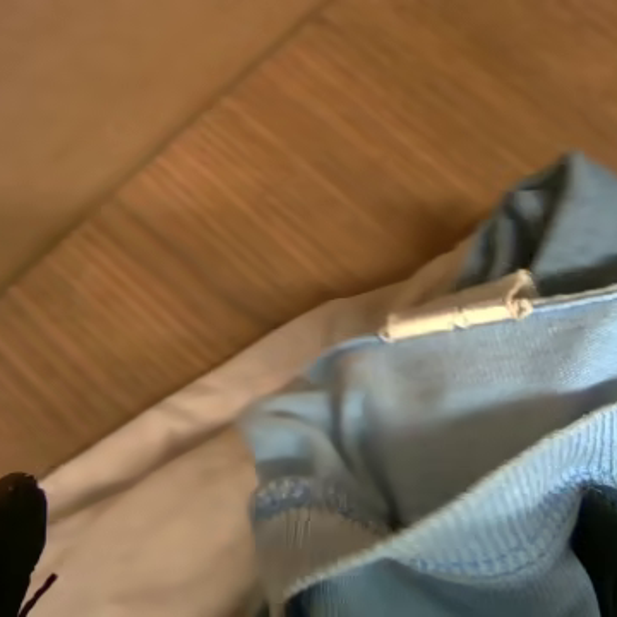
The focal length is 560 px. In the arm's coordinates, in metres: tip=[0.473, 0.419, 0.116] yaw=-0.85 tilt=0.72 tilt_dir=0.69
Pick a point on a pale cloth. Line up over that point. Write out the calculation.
Pale cloth: pixel (148, 489)
Where the gripper would land: (298, 482)
Gap right in the image ~ -0.049 m
Gap up in the image ~ -0.001 m
Image right, in the arm's axes = (cos(yaw), sin(yaw)) = (cos(-0.85), sin(-0.85)) = (0.660, -0.751)
Image up, in the arm's axes = (-sin(yaw), cos(yaw)) = (0.751, 0.660)
Move = gap right * image right + gap up * image up = -0.049 * (0.660, -0.751) + (-0.001) * (0.751, 0.660) = (-0.033, 0.036) m
Goal = tip + move = (0.473, 0.419) + (-0.033, 0.036) = (0.440, 0.455) m
Distance to move = sqrt((-0.033)**2 + 0.036**2) = 0.049 m
Lined up before moving (within 0.02 m)? 0.049 >= 0.02, so no
